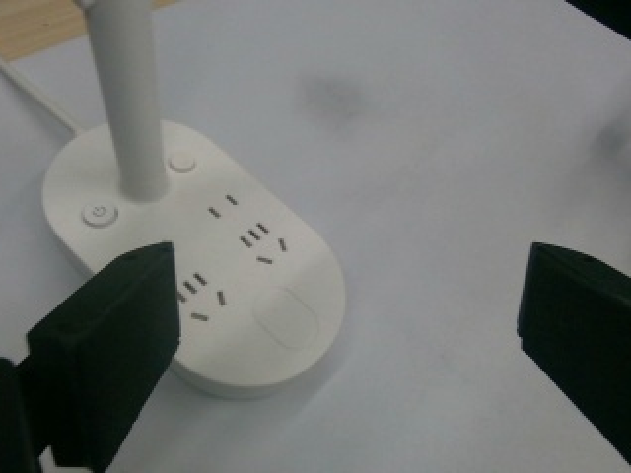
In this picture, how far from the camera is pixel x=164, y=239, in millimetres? The depth is 214 mm.
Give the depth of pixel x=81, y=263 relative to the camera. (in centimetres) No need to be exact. That's 20 cm.
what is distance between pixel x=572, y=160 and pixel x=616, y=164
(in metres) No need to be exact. 0.05 m or so.
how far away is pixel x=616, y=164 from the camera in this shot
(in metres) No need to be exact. Close to 0.38 m.
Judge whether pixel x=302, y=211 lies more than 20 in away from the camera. No.
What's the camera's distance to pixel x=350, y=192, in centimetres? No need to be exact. Pixel x=350, y=192 sits about 30 cm away.
